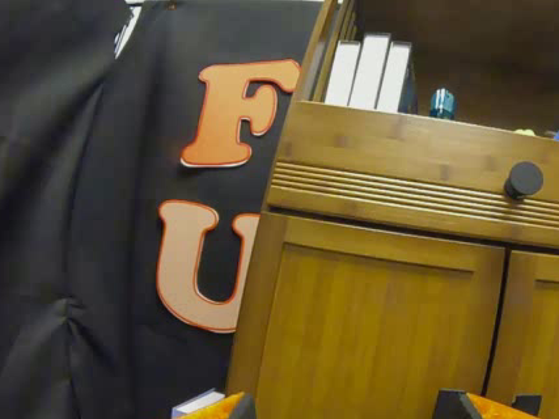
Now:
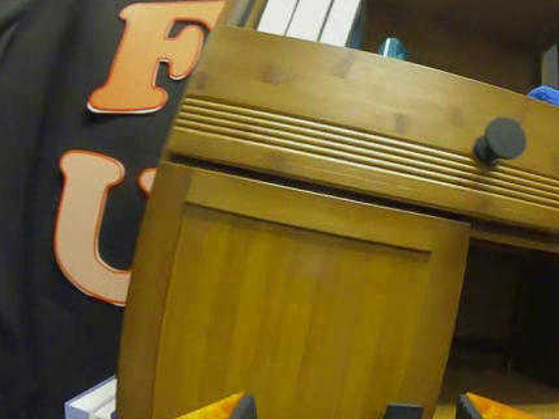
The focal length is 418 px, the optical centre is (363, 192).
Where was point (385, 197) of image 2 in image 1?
[435, 231]
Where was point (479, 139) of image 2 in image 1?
[507, 180]
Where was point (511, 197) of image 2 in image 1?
[538, 224]
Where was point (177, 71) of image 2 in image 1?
[257, 128]
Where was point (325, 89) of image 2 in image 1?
[383, 150]
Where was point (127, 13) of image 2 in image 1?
[206, 75]
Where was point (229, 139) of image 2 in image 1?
[314, 193]
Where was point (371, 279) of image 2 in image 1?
[426, 295]
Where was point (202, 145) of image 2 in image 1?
[294, 199]
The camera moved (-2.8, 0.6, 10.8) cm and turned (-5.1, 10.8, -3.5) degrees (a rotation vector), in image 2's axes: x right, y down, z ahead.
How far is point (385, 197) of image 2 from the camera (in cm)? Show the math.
Same point in image 1: (435, 231)
Lens distortion: too large to triangulate
Depth: about 35.7 cm
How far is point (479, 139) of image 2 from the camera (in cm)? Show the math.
Same point in image 1: (507, 180)
Lens distortion: too large to triangulate
Depth: about 38.3 cm
